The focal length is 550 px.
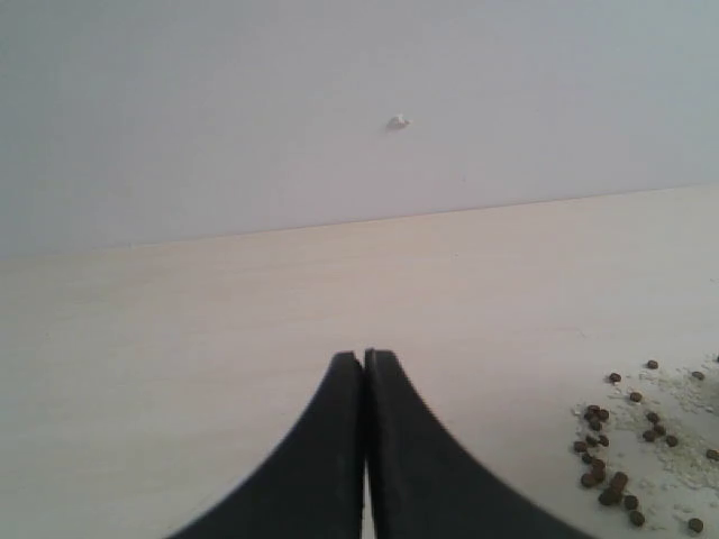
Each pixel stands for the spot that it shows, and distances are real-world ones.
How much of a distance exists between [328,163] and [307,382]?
317mm

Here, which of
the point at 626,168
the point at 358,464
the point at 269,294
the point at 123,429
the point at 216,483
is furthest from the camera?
the point at 626,168

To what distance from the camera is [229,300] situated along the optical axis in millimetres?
571

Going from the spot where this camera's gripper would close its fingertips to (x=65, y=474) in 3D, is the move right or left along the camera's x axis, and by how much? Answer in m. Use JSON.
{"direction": "left", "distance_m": 0.200}

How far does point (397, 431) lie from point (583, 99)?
68.4 centimetres

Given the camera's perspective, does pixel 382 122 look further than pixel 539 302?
Yes

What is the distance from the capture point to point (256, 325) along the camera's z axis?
52.5cm

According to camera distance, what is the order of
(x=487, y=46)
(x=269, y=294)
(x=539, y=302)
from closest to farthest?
(x=539, y=302) < (x=269, y=294) < (x=487, y=46)

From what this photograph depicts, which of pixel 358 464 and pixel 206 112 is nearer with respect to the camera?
pixel 358 464

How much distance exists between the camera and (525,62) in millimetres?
647

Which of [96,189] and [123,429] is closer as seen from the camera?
[123,429]

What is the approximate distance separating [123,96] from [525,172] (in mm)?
492

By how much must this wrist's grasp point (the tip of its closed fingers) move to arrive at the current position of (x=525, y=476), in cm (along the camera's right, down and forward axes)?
(10.4, 11.5, 23.3)

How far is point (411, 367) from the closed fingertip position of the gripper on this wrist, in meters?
0.344

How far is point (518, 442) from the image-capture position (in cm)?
37.7

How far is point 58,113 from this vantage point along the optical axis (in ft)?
2.033

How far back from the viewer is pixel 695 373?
42.6 centimetres

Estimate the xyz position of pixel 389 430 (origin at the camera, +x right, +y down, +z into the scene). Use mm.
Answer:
(5, 28, 84)

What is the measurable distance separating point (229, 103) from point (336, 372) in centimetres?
57.9

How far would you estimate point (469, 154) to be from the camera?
2.289ft

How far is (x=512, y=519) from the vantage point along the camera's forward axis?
6.0cm

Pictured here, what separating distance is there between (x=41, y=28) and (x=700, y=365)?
2.256 ft

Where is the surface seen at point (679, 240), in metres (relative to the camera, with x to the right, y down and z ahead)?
(0.357, -0.004, 0.620)

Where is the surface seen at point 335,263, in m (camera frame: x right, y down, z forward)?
(-0.025, 0.021, 0.628)

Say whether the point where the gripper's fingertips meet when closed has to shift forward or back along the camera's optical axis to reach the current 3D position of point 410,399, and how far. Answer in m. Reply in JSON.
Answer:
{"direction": "back", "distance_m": 0.026}

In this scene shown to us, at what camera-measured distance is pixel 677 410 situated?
394mm

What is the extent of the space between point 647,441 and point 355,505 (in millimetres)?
372
